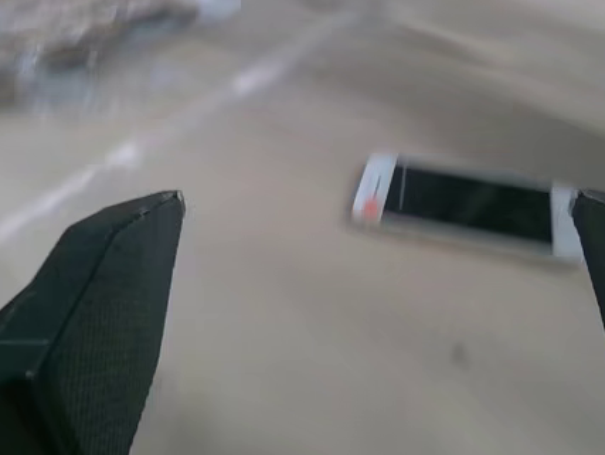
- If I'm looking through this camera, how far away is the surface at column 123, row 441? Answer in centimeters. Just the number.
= 7.6
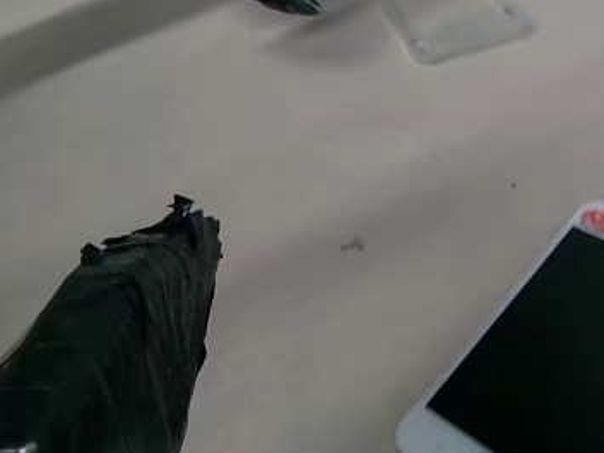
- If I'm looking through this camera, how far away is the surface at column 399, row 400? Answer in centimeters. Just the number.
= 20.5
